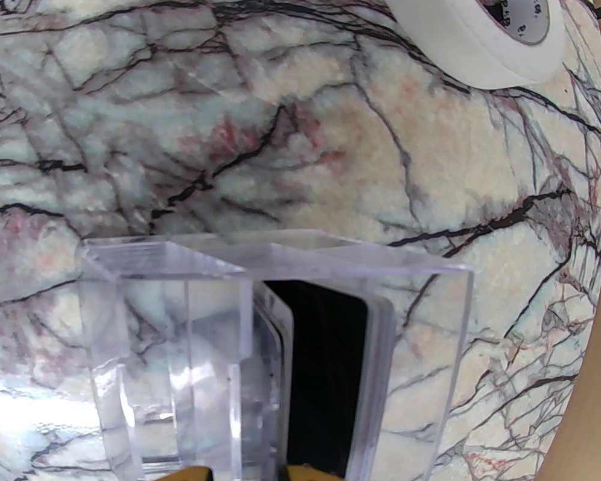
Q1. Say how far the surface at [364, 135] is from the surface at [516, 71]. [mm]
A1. 81 millimeters.

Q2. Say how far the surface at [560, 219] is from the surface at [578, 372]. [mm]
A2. 165 millimeters.

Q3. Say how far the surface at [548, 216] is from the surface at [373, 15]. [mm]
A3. 166 millimeters.

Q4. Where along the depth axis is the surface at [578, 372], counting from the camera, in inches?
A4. 11.2 inches.

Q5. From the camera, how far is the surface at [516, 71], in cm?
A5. 15.0 centimeters.

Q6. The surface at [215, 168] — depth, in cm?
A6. 14.4 centimeters.

